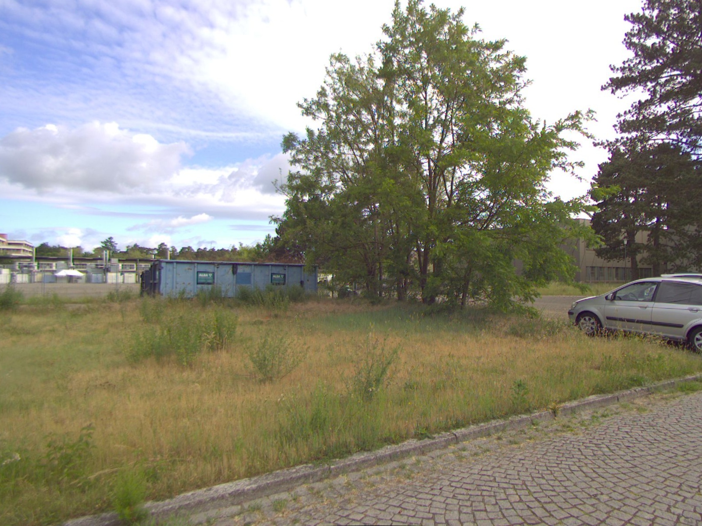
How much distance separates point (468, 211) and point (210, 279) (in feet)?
34.5

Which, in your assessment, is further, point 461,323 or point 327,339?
point 461,323

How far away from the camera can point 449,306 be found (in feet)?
39.6

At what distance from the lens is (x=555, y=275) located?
11.1 m

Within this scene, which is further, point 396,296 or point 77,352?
point 396,296

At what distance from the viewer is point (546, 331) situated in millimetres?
9638

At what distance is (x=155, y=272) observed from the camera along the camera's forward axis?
663 inches

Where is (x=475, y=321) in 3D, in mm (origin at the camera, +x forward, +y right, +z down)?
(11406, 3342, 1497)

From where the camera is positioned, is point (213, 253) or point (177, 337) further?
point (213, 253)

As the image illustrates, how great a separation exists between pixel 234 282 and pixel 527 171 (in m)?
12.1

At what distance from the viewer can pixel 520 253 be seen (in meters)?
13.8

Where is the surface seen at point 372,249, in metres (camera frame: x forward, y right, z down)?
(16.47, 0.82, -0.51)

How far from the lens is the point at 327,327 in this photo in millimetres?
10715

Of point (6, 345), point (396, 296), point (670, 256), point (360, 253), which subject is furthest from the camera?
point (670, 256)

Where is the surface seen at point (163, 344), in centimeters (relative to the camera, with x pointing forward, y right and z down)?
(737, -310, 130)

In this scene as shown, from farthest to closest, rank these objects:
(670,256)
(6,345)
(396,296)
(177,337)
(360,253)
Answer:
(670,256) > (360,253) > (396,296) > (6,345) > (177,337)

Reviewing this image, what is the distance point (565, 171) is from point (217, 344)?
10960 millimetres

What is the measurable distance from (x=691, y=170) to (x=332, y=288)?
19.1 meters

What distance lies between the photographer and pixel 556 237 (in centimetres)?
1048

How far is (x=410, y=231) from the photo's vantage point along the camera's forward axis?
13692 millimetres

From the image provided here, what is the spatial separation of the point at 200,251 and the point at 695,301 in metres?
17.2

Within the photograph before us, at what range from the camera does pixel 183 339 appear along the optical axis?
7846 millimetres

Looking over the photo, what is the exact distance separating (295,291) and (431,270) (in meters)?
5.25
